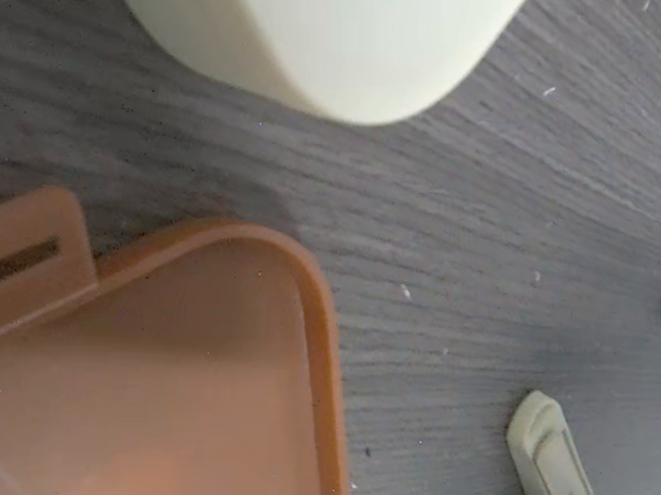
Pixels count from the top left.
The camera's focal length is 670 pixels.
- Who is nearer to the camera, pixel (592, 219) or pixel (329, 77)?
- Pixel (329, 77).
- Depth to pixel (232, 463), please. Give it in centimetres.
- 12.7 cm.
- What distance separates pixel (232, 463) from pixel (592, 219)? Give it in centimetres.
- 13.7 cm.
- Who's closer to the camera, pixel (25, 409) or pixel (483, 448)?
- Pixel (25, 409).
- Estimate how far from the lens pixel (119, 355) is. Give it in centimetres.
- 9.9 cm.
- Give the depth of pixel (495, 139) relative to the camera. Give it in centimetres.
- 16.4 cm.
- Q: distance between pixel (119, 355) and pixel (329, 77)? Give it in centimetres.
- 5.2 cm.
